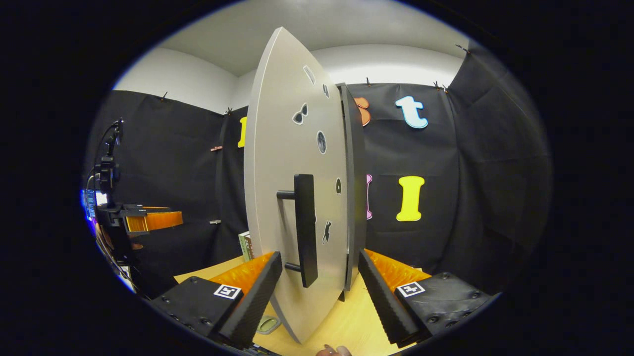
**Question:** which is nearer, the spot at (260, 104) or the spot at (425, 96)
**Answer:** spot at (260, 104)

**Question:** farther from camera: the spot at (267, 113) or the spot at (328, 282)?
**Answer:** spot at (328, 282)

**Question:** Depth reading at the spot at (247, 74), in centimeters?
**Answer:** 139.9

**Question:** How far does the spot at (400, 74) lie from the point of view of this shot, in centimeters?
**Answer:** 82.1

**Question:** Please report the distance between the lens and the spot at (267, 217). In centimeters, please.
**Answer:** 15.1

**Question:** Quick check: how far is the spot at (328, 282) from the spot at (425, 96), in centimeters?
**Answer:** 124.8

**Question:** How far does the spot at (247, 74) sit from the spot at (260, 104), in centimeters?
**Answer:** 207.8

